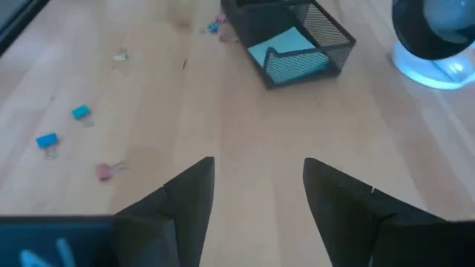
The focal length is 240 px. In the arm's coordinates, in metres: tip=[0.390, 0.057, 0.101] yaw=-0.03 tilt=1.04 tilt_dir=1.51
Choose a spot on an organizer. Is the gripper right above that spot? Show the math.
Organizer: pixel (292, 33)
Spot straight below the gripper: (243, 240)
Gap right in the image ≈ 0.073 m
Gap up in the image ≈ 0.269 m
Image right, in the arm's axes = (cos(yaw), sin(yaw)) = (cos(-0.03), sin(-0.03)) = (1.000, -0.030)
Image up, in the arm's axes = (-sin(yaw), cos(yaw)) = (0.030, 1.000)
Move = gap right × image right + gap up × image up = 0.073 × (1.000, -0.030) + 0.269 × (0.030, 1.000) = (0.081, 0.267) m
Target = tip + move = (0.390, 0.057) + (0.081, 0.267) = (0.471, 0.324) m
Distance to move = √(0.081² + 0.267²) = 0.279 m
Lined up (within 0.02 m)? 0.279 ≥ 0.02, so no
